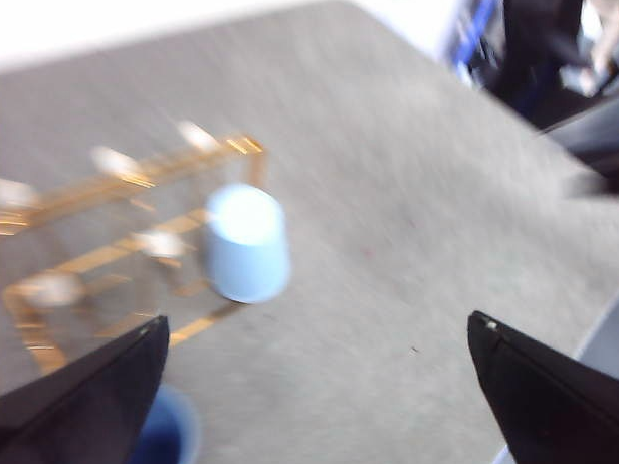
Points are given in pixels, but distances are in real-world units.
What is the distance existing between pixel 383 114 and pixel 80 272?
52.3 cm

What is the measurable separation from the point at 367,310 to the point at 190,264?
21.1 cm

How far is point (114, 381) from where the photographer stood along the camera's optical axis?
0.335 feet

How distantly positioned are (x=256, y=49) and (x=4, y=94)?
0.390 metres

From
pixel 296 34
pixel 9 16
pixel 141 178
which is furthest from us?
pixel 296 34

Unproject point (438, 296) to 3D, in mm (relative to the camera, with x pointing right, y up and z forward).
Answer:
(160, -80, 561)

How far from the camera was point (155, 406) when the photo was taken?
344 mm

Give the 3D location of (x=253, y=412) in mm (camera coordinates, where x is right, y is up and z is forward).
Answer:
(-53, -172, 436)

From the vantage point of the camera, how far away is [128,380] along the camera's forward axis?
0.108 meters

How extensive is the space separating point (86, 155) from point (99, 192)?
10.92 inches

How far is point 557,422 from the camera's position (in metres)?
0.092

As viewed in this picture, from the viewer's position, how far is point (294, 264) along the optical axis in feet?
1.808

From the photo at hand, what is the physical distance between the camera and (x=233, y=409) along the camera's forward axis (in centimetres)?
43.5

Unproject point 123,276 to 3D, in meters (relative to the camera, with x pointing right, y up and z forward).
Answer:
(-0.201, -0.048, 0.498)

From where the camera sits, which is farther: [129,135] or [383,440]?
[129,135]

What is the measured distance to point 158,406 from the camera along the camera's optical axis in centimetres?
34.4

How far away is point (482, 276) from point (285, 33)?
571 mm

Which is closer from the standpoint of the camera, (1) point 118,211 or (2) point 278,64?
(1) point 118,211

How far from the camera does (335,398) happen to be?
0.458m

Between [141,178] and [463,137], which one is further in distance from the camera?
[463,137]

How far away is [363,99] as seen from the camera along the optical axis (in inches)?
30.94

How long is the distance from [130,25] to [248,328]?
550 mm

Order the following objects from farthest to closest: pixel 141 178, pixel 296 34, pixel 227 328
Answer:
1. pixel 296 34
2. pixel 227 328
3. pixel 141 178
